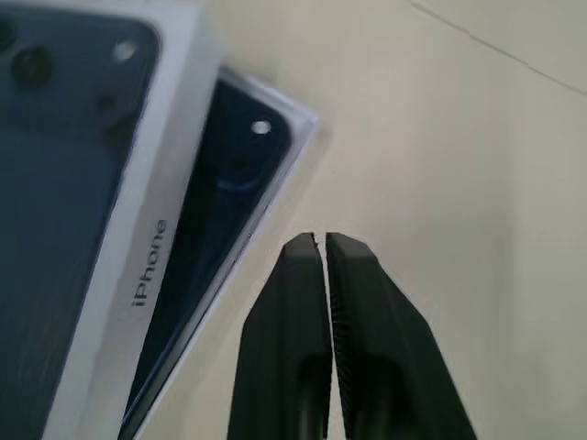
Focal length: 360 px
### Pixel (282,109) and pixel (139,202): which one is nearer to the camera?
pixel (139,202)

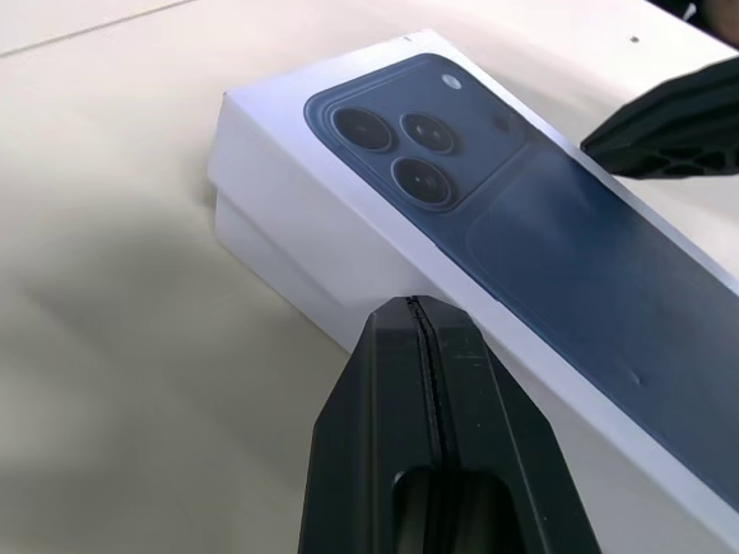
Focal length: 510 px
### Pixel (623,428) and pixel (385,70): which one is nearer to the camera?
pixel (623,428)

